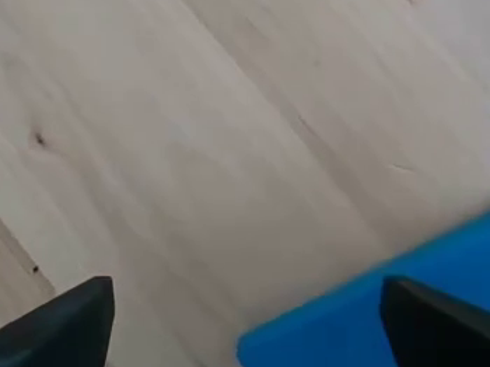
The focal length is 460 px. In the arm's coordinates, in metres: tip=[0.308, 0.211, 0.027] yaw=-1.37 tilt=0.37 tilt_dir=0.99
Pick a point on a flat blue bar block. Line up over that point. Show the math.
Flat blue bar block: pixel (354, 339)
Where the gripper would land: (273, 271)
Error right in the picture ≈ 0.023 m
Error up in the picture ≈ -0.015 m
Picture right, in the arm's axes = (cos(yaw), sin(yaw)) = (cos(-1.37), sin(-1.37)) = (0.199, -0.980)
Picture up, in the arm's axes = (-sin(yaw), cos(yaw)) = (0.980, 0.199)
Move = error right × picture right + error up × picture up = 0.023 × (0.199, -0.980) + (-0.015) × (0.980, 0.199) = (-0.010, -0.026) m
New position = tip + move = (0.308, 0.211) + (-0.010, -0.026) = (0.298, 0.185) m
Length of the move = √((-0.010)² + (-0.026)²) = 0.028 m
Already lined up (within 0.02 m)? 0.028 ≥ 0.02, so no
